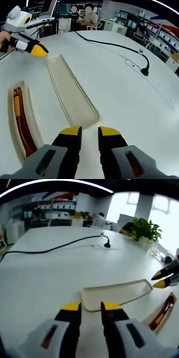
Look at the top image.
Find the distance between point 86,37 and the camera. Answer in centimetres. 41.4 cm
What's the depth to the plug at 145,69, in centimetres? 26.1 cm
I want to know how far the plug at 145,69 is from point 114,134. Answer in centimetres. 29.2 cm
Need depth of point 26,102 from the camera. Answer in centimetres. 13.9 cm
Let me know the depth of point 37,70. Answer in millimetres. 200 mm
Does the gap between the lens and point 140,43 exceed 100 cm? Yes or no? yes
